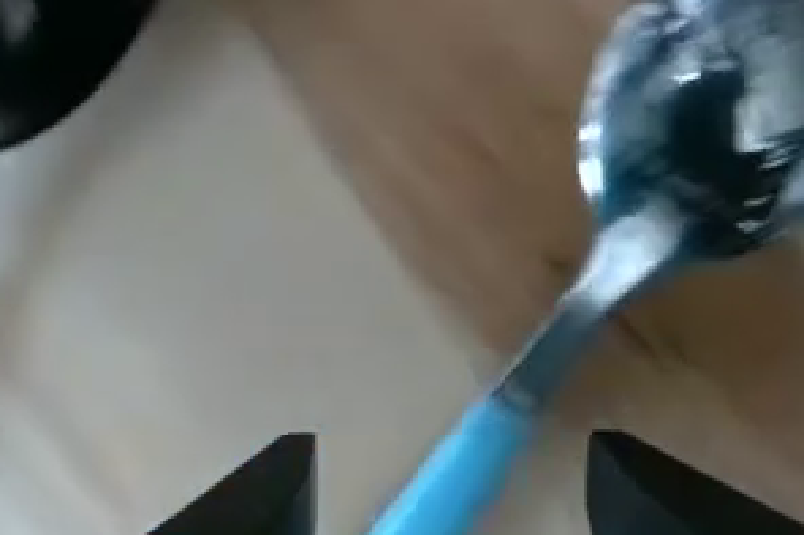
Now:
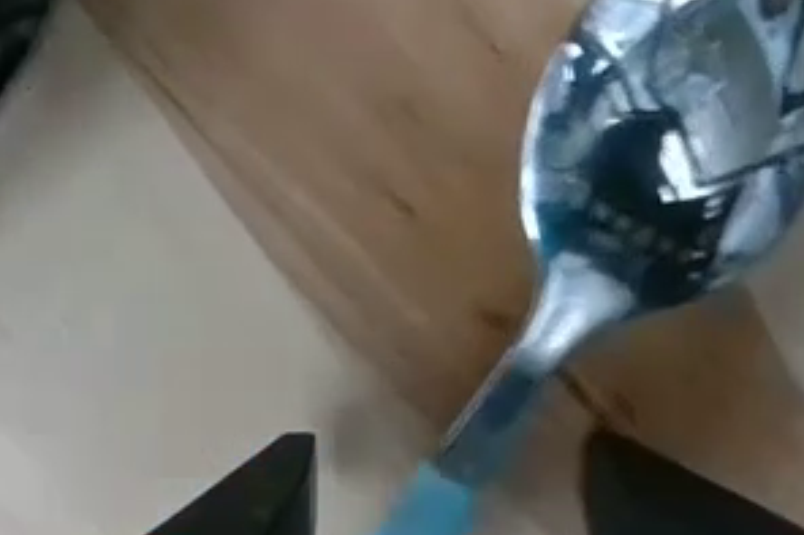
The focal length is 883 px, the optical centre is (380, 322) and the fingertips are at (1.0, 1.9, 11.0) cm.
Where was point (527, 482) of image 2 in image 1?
[582, 410]
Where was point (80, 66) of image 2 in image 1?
[198, 18]
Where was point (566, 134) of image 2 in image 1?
[636, 89]
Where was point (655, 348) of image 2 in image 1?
[708, 295]
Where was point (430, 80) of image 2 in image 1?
[509, 36]
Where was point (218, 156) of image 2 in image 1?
[315, 104]
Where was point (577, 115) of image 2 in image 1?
[647, 71]
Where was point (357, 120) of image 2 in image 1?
[440, 74]
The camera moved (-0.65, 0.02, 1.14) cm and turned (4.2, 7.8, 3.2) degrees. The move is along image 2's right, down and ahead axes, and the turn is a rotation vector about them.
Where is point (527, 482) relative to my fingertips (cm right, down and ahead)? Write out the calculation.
In image 1: (582, 410)
Lens distortion: small
Corrected for the turn = (582, 410) rotated by (-4.2, -7.8, -3.2) degrees = (466, 465)
Parallax in x = 466 - 527 = -61 px
Pixels from centre = 466 - 380 = 86 px
Depth = (focal length * move right - pixels from centre * move ahead) / parallax = (883 * (-0.65) - 86 * 1.14) / (-61) = (-573.95 - 98.04) / (-61) = -671.99 / (-61) = 11.0 cm
Right of the camera = (x - centre x) * depth / focal length = (527 - 380) * 11.0 / 883 = 1.8 cm
Down from the camera = (y - centre y) * depth / focal length = (482 - 322) * 11.0 / 883 = 2.0 cm
Offset = (right, down, depth) - fingertips = (1.8, 2.0, 11.0) - (1.0, 1.9, 11.0) = (0.8, 0.1, 0.0) cm
Would closing now pinch that exact spot? yes
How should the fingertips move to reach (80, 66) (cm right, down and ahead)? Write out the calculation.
In image 1: (198, 18)
Lens distortion: small
Corrected for the turn = (198, 18) rotated by (-4.2, -7.8, -3.2) degrees = (58, 93)
Parallax in y = 93 - 66 = 27 px
Pixels from centre = 93 - 322 = -229 px
Depth = (focal length * move down - pixels from centre * move ahead) / parallax = (883 * 0.02 - (-229) * 1.14) / 27 = (17.66 - (-261.06)) / 27 = 278.72 / 27 = 10.3 cm
Right of the camera = (x - centre x) * depth / focal length = (80 - 380) * 10.3 / 883 = -3.5 cm
Down from the camera = (y - centre y) * depth / focal length = (66 - 322) * 10.3 / 883 = -3.0 cm
Offset = (right, down, depth) - fingertips = (-3.5, -3.0, 10.3) - (1.0, 1.9, 11.0) = (-4.5, -4.9, -0.7) cm
Would closing now pinch that exact spot? no
